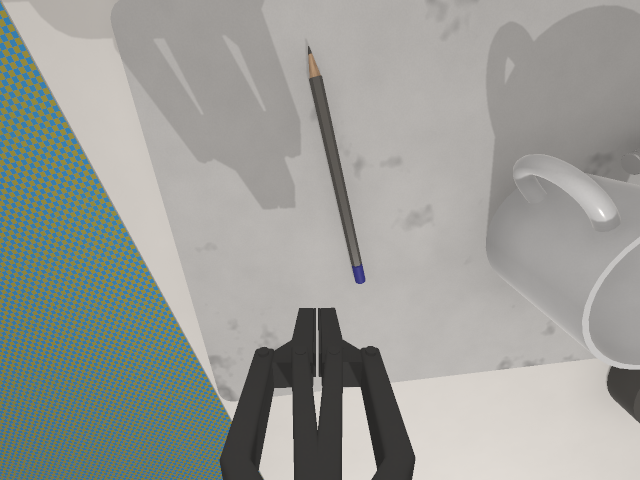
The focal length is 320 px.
- Need to align with the pencil at 335,167: what's my horizontal and vertical correction? I need it in centimeters. Roughly is fine. Just the number. Count right and up as positive.
= [1, 7]
- How far forward along the approach axis does the pencil at 335,167 sit relative to the gripper's fingertips? I need it in centimeters. Roughly is fine. Just the number.
= 5
- How would you describe where the mug at 574,253 is, relative to the fingers, on all three gripper axes? I need it in centimeters. Roughly is fine. Just the number. Use signs: + is right and up and forward.
= [12, 4, 0]
- Sideways and up-down adjustment to point the claw at pixel 580,9? I need it in centimeters. Roughly is fine. Just the number. Positive means right and up.
= [14, 15]
- Okay so which is closer to the fingers, pixel 568,50 or pixel 351,152?
= pixel 351,152
- What's the remaining forward stroke to pixel 580,9? I need it in centimeters. Roughly is fine. Just the number.
= 6
